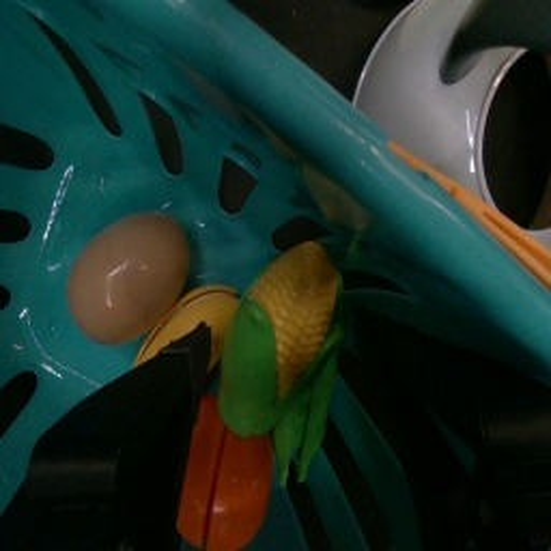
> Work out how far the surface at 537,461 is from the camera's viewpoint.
7.1 centimeters
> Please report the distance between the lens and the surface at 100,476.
6.8 centimeters
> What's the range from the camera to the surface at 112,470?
6.9 centimeters
